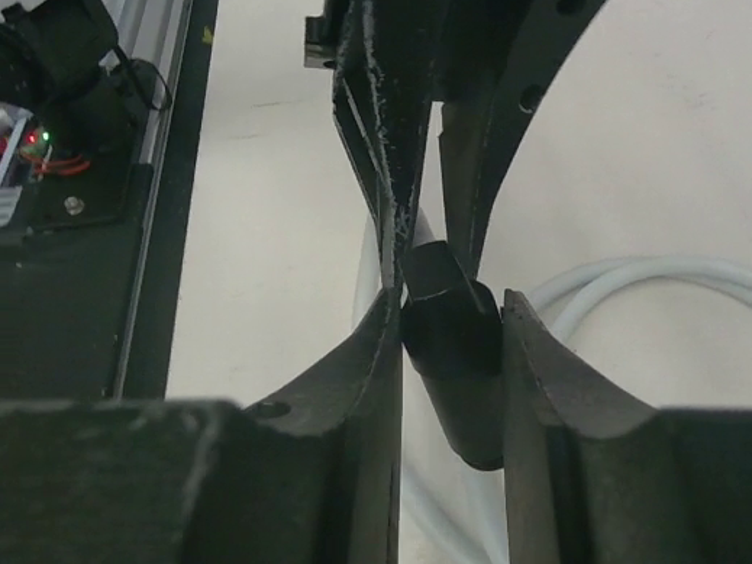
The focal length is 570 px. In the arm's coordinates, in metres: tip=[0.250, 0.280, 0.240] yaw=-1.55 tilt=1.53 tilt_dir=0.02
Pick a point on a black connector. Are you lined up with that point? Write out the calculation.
Black connector: pixel (452, 325)
Where the gripper would land if lowered straight down: (457, 304)
Offset right in the image ≈ -0.001 m
Offset up in the image ≈ -0.008 m
Image right, in the arm's axes = (cos(yaw), sin(yaw)) = (cos(-1.55), sin(-1.55)) = (0.021, -1.000)
Image up, in the arm's axes = (-sin(yaw), cos(yaw)) = (1.000, 0.021)
Move = offset right × image right + offset up × image up = -0.001 × (0.021, -1.000) + (-0.008) × (1.000, 0.021) = (-0.008, 0.001) m
New position = tip + move = (0.250, 0.280) + (-0.008, 0.001) = (0.242, 0.281) m
Distance to move = √((-0.008)² + 0.001²) = 0.008 m
Lined up (within 0.02 m)? 0.008 < 0.02, so yes
